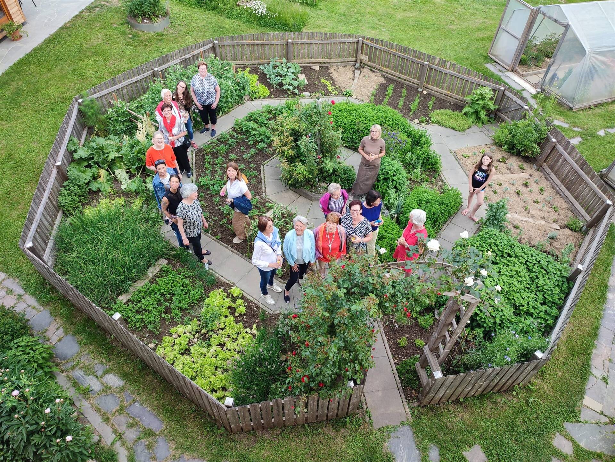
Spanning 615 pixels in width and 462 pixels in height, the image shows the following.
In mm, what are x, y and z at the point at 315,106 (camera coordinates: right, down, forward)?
(165, -2734, 8820)

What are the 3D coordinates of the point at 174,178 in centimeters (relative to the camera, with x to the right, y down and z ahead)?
(-212, -83, 640)

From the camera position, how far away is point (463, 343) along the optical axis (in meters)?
6.40

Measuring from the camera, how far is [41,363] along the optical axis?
5938mm

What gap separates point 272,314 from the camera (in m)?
6.79

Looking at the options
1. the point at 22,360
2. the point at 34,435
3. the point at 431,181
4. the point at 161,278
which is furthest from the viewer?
the point at 431,181

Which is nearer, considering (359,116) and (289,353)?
(289,353)

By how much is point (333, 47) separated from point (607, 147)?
8.48 m

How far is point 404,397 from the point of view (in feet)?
19.6

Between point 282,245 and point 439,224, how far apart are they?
332cm

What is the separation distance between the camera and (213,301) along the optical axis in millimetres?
6828

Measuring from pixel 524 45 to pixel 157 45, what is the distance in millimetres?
12189

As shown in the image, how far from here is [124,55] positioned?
41.9 feet

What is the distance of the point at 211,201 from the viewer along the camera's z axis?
8633 mm

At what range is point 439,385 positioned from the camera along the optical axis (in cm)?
552

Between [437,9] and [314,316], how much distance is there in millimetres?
17214

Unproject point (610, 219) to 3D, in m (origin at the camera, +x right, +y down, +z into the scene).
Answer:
(5.98, -0.22, 7.95)

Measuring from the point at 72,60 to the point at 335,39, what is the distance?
322 inches

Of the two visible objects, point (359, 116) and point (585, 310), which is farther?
point (359, 116)

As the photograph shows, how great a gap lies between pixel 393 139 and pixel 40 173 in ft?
26.6

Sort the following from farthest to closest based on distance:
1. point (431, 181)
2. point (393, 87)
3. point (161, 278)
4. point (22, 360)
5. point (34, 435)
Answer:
point (393, 87)
point (431, 181)
point (161, 278)
point (22, 360)
point (34, 435)

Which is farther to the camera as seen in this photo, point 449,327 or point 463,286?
point 449,327

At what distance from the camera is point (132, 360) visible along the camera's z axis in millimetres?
6238
